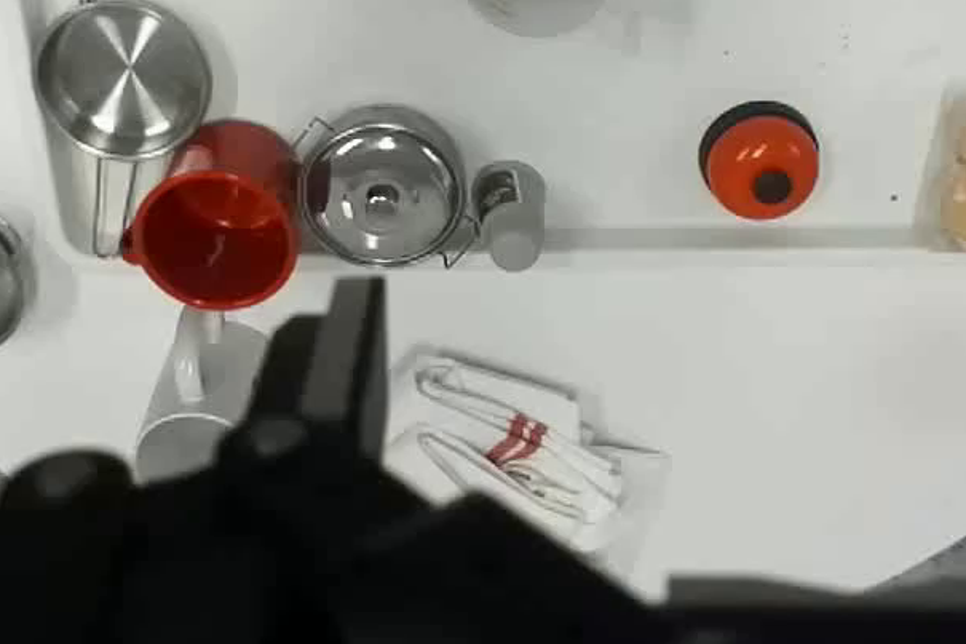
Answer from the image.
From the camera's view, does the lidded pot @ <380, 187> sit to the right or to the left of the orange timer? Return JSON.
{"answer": "left"}
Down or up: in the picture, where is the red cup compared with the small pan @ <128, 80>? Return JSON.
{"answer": "down"}
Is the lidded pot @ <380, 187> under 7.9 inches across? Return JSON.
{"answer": true}
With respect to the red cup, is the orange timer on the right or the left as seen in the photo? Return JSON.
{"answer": "right"}
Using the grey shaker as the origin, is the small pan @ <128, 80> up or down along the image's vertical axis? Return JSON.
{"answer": "up"}
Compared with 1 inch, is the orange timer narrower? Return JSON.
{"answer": false}
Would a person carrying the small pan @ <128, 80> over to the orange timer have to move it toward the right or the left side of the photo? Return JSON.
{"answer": "right"}
